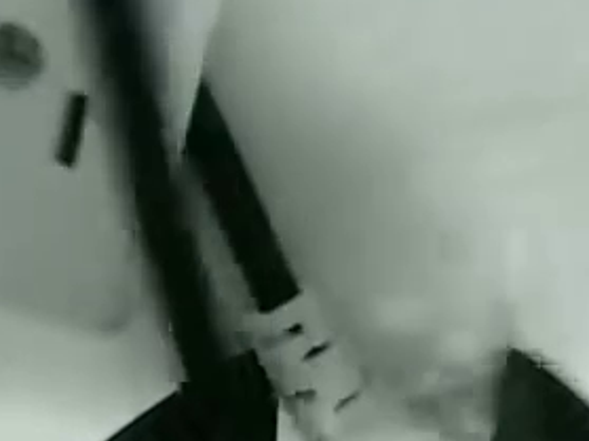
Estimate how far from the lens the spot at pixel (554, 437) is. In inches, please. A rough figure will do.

Roughly 4 inches.

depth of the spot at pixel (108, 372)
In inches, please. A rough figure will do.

Roughly 4 inches.

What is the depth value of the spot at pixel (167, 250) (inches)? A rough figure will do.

Roughly 4 inches.

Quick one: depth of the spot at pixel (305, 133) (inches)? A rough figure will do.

Roughly 4 inches.

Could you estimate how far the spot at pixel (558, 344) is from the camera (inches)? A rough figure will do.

Roughly 5 inches.

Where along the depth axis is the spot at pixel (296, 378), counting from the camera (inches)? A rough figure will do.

Roughly 5 inches.

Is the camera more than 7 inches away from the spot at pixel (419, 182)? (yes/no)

No.

